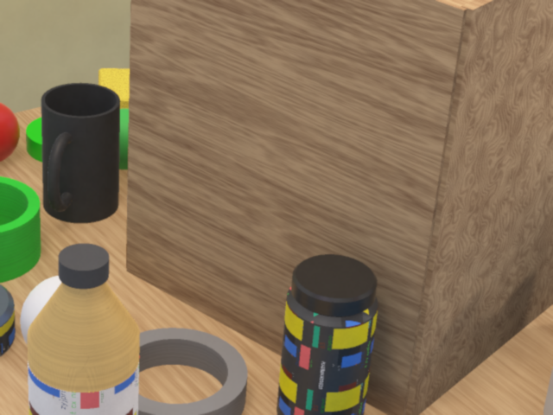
1. Could you check which is nearer to the camera, the bottle @ [83, 343] or the mug @ [80, 152]?
the bottle
2. Need the farther of the spot at [78, 204] and the spot at [375, 127] from the camera.
the spot at [78, 204]
3. closer to camera: the spot at [142, 322] or the jar @ [327, 337]?
the jar @ [327, 337]
